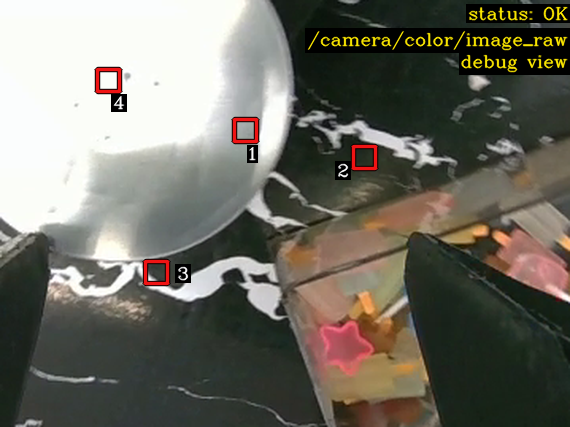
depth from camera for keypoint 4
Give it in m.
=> 0.142 metres
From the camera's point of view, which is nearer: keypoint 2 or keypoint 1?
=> keypoint 1
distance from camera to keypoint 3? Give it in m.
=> 0.261 metres
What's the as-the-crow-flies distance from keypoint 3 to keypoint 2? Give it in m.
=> 0.099 metres
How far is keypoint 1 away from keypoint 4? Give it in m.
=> 0.035 metres
